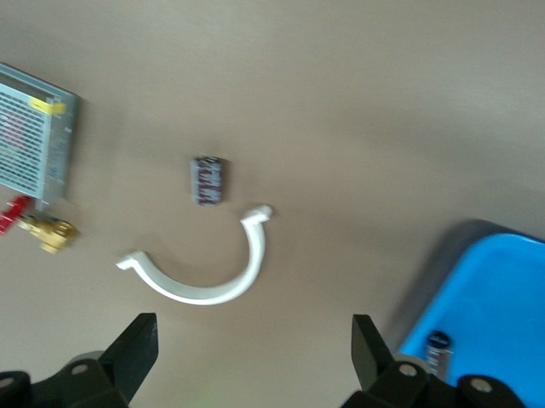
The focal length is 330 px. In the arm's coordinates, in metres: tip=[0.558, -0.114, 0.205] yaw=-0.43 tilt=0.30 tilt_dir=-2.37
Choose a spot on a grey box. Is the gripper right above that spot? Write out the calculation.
Grey box: at (38, 110)
Going straight down, the gripper lands at: (286, 194)
Error right in the picture ≈ -0.236 m
Error up in the picture ≈ 0.095 m
Picture right, in the arm's axes = (cos(yaw), sin(yaw)) = (cos(-0.43), sin(-0.43)) = (0.909, -0.417)
Picture up, in the arm's axes = (-sin(yaw), cos(yaw)) = (0.417, 0.909)
Move = error right × picture right + error up × picture up = -0.236 × (0.909, -0.417) + 0.095 × (0.417, 0.909) = (-0.175, 0.185) m
Goal = tip + move = (0.558, -0.114) + (-0.175, 0.185) = (0.383, 0.071) m
Distance to move = √((-0.175)² + 0.185²) = 0.255 m
Lined up (within 0.02 m)? 0.255 ≥ 0.02, so no
